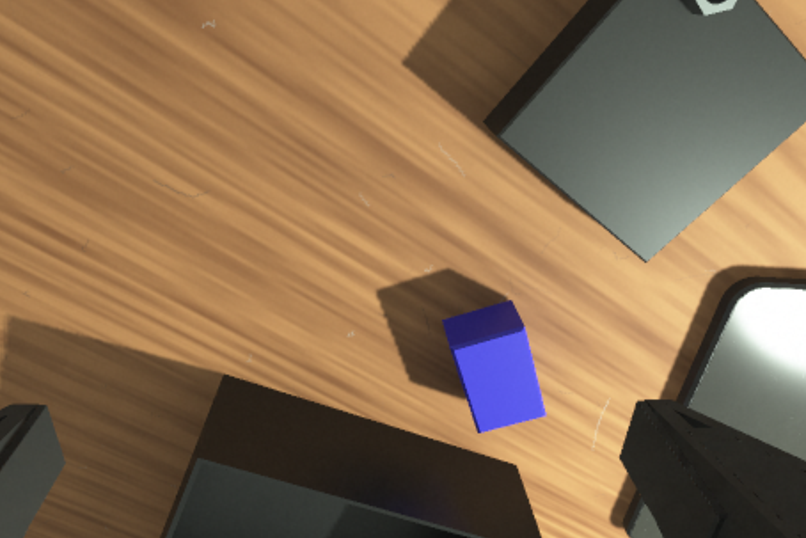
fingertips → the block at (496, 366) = 5.1 inches
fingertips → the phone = 9.2 inches
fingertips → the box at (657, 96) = 5.7 inches
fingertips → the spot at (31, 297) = 7.2 inches
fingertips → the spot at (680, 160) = 5.9 inches
